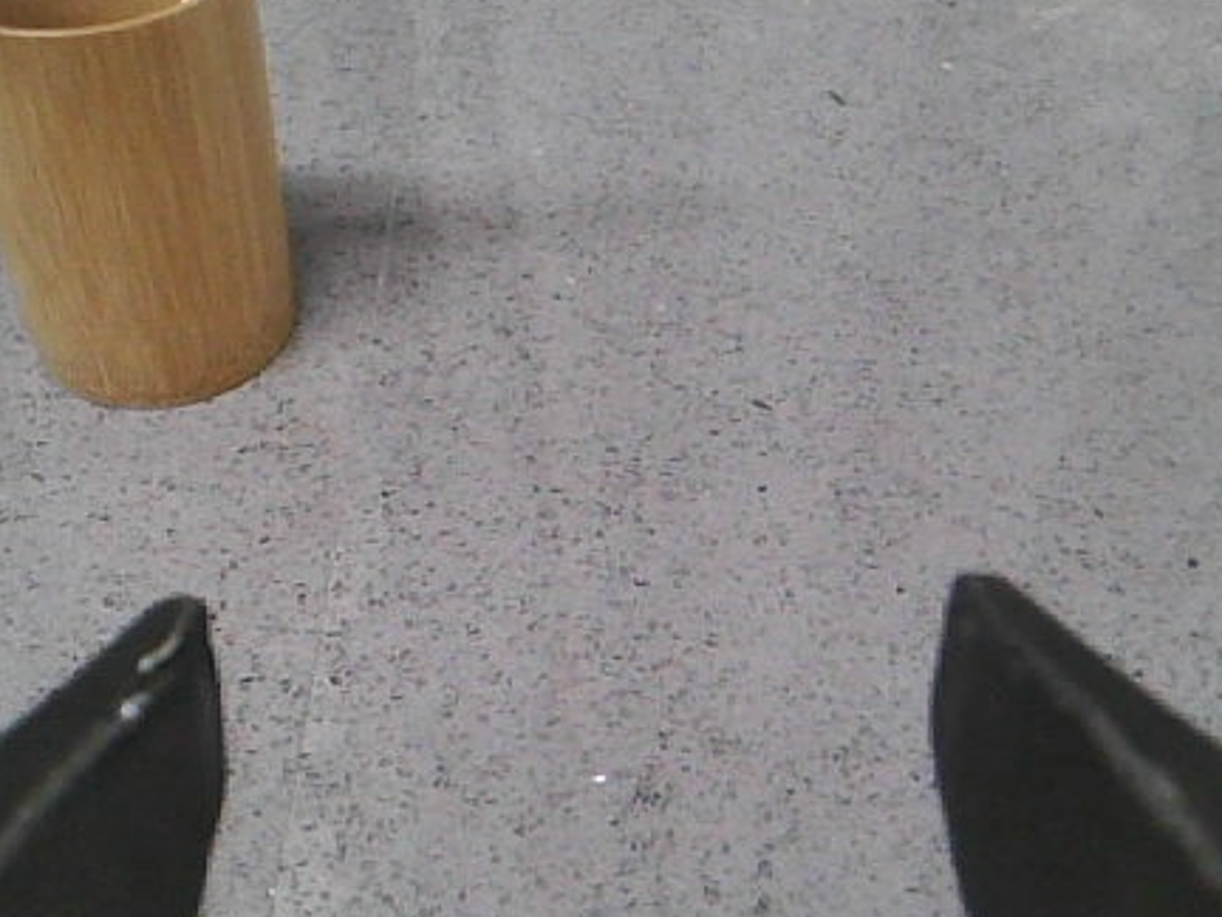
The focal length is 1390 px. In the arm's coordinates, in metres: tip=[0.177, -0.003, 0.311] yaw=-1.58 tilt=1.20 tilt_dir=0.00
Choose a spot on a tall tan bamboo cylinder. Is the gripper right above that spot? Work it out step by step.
Tall tan bamboo cylinder: pixel (114, 114)
Where the gripper would land: below the image
Offset right in the image ≈ -0.119 m
Offset up in the image ≈ 0.219 m
Image right, in the arm's axes = (cos(yaw), sin(yaw)) = (cos(-1.58), sin(-1.58)) = (-0.009, -1.000)
Image up, in the arm's axes = (-sin(yaw), cos(yaw)) = (1.000, -0.009)
Move = offset right · image right + offset up · image up = -0.119 · (-0.009, -1.000) + 0.219 · (1.000, -0.009) = (0.220, 0.117) m
Goal = tip + move = (0.177, -0.003) + (0.220, 0.117) = (0.397, 0.114) m
Distance to move = √(0.220² + 0.117²) = 0.249 m
Lined up (within 0.02 m)? 0.249 ≥ 0.02, so no
